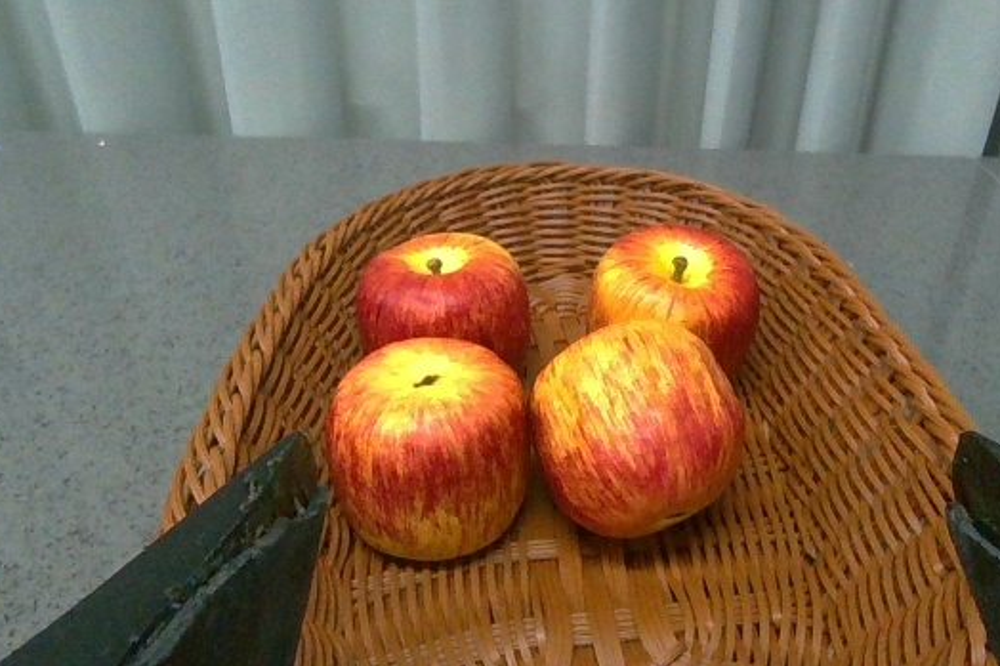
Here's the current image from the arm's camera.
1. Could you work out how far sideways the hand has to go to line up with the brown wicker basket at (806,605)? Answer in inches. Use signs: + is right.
2.8
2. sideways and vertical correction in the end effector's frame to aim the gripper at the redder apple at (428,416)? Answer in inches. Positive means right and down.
(-1.8, 3.1)
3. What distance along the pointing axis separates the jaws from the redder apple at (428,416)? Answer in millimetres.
101
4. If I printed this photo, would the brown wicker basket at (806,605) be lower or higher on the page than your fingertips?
lower
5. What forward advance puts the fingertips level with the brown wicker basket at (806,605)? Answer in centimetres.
8.0
